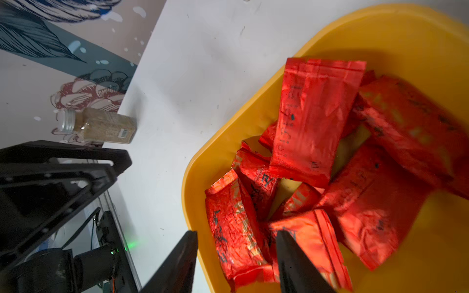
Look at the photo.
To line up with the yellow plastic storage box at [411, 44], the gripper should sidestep right.
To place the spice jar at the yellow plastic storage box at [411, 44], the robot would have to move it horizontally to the right in the image.
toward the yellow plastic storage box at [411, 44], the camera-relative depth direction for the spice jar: closer
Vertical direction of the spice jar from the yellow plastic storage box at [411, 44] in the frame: down
